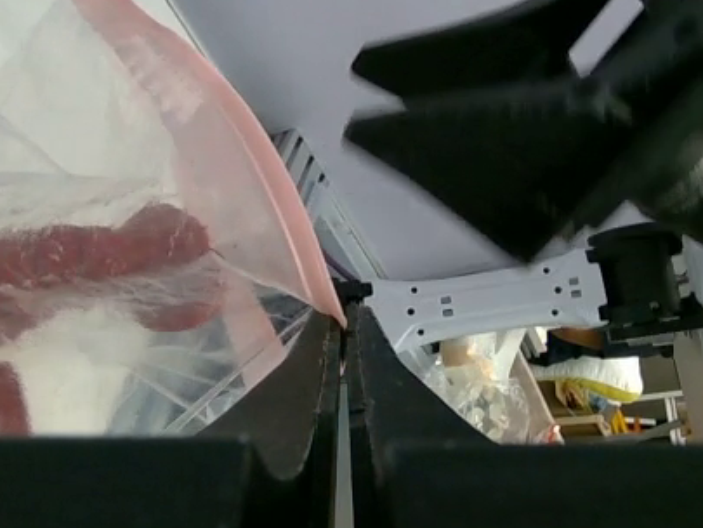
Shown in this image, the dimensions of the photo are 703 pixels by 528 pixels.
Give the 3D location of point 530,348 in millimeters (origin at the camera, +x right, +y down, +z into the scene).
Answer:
(406, 190, 1544)

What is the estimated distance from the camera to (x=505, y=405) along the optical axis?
3.461 ft

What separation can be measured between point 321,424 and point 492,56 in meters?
0.24

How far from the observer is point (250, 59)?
0.79 metres

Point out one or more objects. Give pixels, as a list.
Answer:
- pink zipper (273,164)

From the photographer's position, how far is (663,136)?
0.695ft

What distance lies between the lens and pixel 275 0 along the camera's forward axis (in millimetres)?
728

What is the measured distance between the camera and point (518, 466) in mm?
33

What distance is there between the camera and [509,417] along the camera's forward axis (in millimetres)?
1061

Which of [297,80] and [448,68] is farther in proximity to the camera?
[297,80]

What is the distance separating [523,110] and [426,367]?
2.588 ft

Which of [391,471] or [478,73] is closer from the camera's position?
[391,471]

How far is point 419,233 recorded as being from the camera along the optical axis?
0.92 meters

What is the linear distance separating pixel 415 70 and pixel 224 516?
0.28m

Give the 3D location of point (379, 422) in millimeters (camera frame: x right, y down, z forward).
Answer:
(3, 19, 81)

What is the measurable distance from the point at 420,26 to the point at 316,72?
0.14 meters

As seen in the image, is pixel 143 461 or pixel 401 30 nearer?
pixel 143 461

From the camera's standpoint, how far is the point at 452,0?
2.253ft
